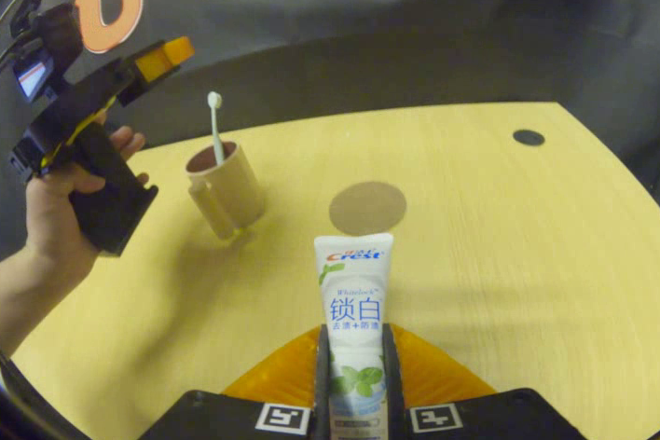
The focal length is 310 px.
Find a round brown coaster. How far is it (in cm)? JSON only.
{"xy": [366, 208], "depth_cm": 37.6}
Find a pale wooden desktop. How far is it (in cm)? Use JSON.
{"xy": [527, 274], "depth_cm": 26.5}
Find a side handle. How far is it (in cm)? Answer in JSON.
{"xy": [213, 211], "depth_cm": 34.2}
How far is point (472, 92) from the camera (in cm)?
52.7
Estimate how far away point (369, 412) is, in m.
0.108
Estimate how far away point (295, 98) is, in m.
0.569
